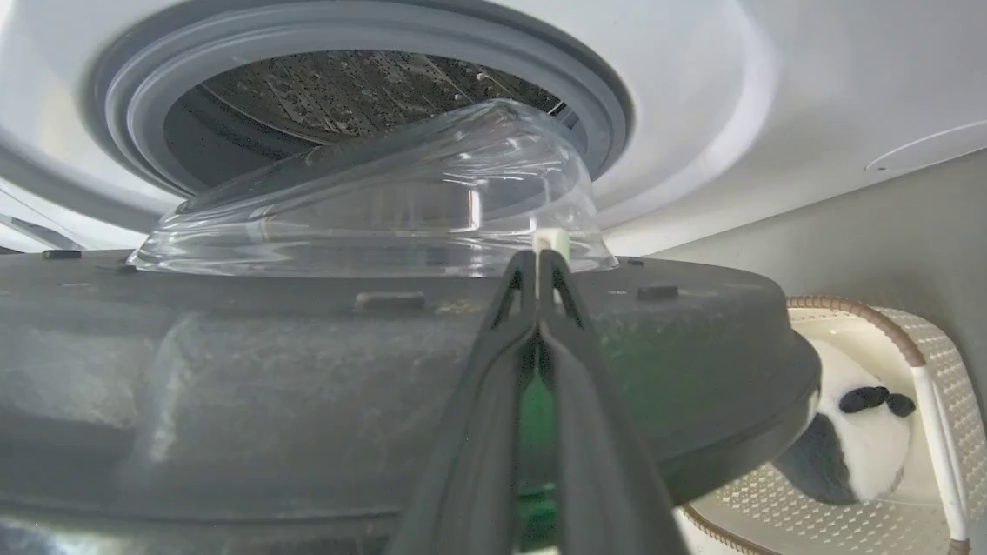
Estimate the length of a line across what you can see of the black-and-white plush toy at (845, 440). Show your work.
Actual span ≈ 13.2 cm
Edges: (827, 503), (867, 372)
Span in pixels = √((867 - 827)² + (503 - 372)²) = 137 px
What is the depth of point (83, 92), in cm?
18.9
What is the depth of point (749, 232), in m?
0.583
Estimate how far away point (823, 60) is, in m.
0.187
